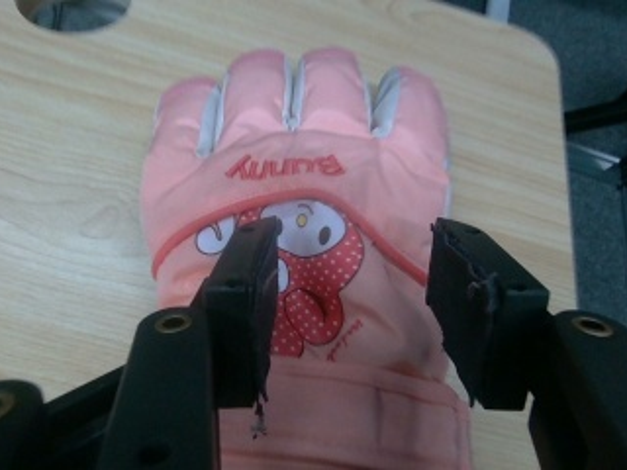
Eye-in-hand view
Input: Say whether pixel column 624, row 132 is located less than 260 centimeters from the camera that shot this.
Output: Yes.
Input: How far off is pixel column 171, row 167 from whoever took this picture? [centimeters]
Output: 13.3 centimeters.
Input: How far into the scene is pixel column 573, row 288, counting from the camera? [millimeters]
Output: 176 millimeters.
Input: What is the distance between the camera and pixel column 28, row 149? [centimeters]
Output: 16.2 centimeters.
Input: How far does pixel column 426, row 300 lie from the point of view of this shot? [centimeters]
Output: 11.3 centimeters.
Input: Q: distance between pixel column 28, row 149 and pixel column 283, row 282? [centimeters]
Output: 11.9 centimeters.
